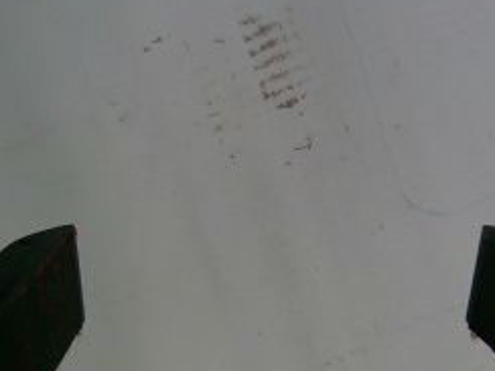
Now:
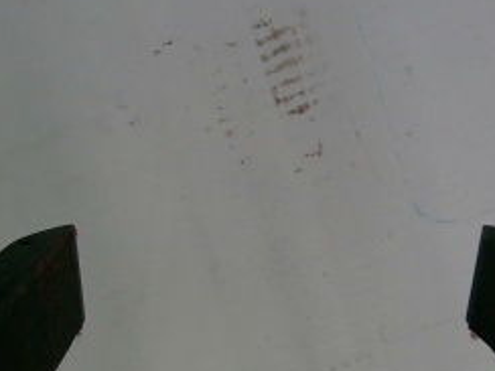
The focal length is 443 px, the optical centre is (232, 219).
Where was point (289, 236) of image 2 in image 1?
[280, 229]
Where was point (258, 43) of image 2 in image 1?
[246, 39]
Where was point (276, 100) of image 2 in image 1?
[265, 94]
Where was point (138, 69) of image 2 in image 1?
[128, 67]
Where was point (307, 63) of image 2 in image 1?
[294, 58]
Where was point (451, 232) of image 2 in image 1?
[443, 223]
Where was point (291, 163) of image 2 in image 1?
[280, 156]
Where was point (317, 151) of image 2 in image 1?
[306, 144]
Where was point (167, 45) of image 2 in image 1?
[156, 43]
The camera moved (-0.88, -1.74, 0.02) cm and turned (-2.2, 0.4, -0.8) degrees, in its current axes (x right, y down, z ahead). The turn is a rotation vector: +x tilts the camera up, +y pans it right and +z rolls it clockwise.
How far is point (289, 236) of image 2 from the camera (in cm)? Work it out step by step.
Same point in image 1: (280, 229)
Lens distortion: small
Corrected for the turn = (280, 229) rotated by (2.2, -0.4, 0.8) degrees = (277, 213)
Parallax in y = 213 − 236 = -23 px
Pixels from centre = 213 − 219 = -6 px
Depth = (focal length × move down − pixels from centre × move ahead) ÷ parallax = (443 × (-1.74) − (-6) × 0.02) ÷ (-23) = (-770.82 − (-0.12)) ÷ (-23) = -770.7 ÷ (-23) = 33.5 cm
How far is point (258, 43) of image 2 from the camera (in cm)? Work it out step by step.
Same point in image 1: (246, 39)
Lens distortion: small
Corrected for the turn = (246, 39) rotated by (2.2, -0.4, 0.8) degrees = (246, 19)
Parallax in y = 19 − 43 = -24 px
Pixels from centre = 19 − 219 = -200 px
Depth = (focal length × move down − pixels from centre × move ahead) ÷ parallax = (443 × (-1.74) − (-200) × 0.02) ÷ (-24) = (-770.82 − (-4)) ÷ (-24) = -766.82 ÷ (-24) = 32.0 cm
